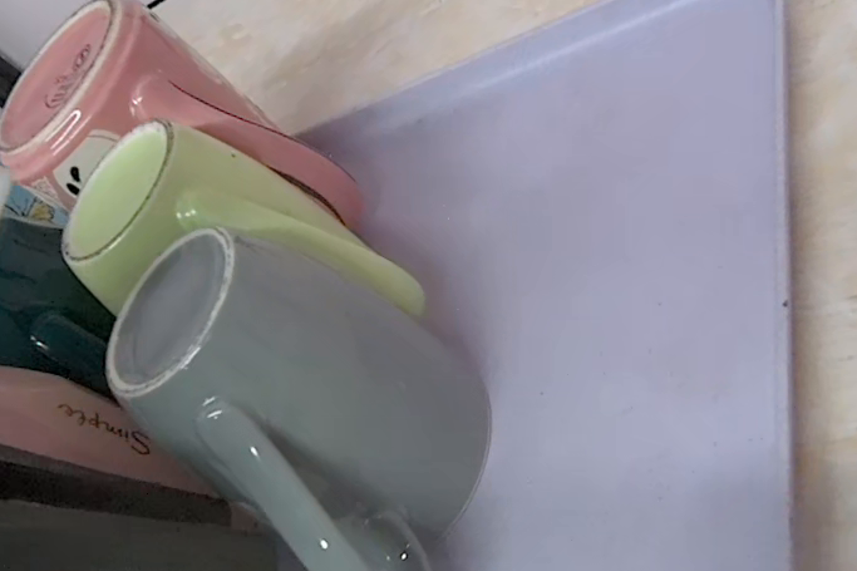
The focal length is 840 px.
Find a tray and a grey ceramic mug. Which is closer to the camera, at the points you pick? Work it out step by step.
Tray: at (572, 173), depth: about 33.0 cm
Grey ceramic mug: at (280, 378), depth: about 23.8 cm
Comparison: 23.8 < 33.0
Closer to the camera: grey ceramic mug
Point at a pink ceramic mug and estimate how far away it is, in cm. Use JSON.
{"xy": [113, 74], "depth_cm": 32.3}
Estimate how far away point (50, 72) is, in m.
0.363
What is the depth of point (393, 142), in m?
0.411
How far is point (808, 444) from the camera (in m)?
0.233
